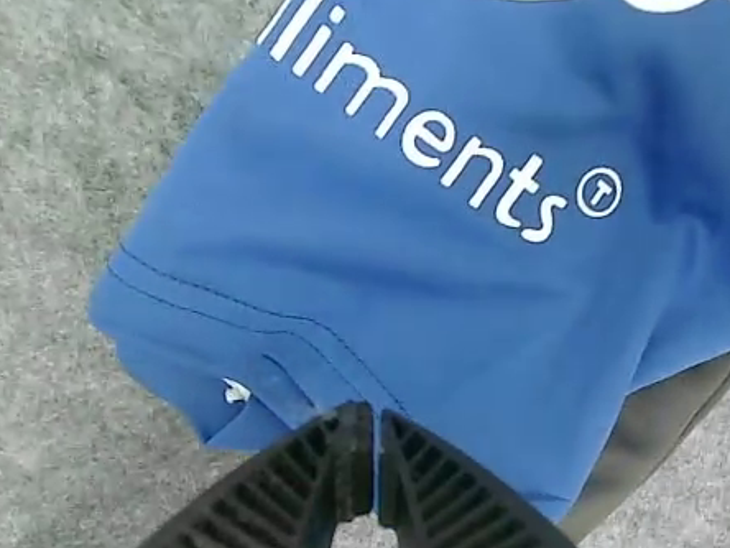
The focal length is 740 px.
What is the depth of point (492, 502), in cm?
10.4
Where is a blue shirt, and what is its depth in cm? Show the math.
Pixel: (507, 176)
Edge pixels: (281, 7), (618, 411)
Span in pixels = √((618 - 281)² + (411 - 7)²) = 526 px
True span ≈ 13.1 cm
Depth = focal length × true span / span in pixels = 740 × 13.1 / 526 = 18.4 cm
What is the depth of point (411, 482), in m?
0.111
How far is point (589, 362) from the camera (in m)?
0.196
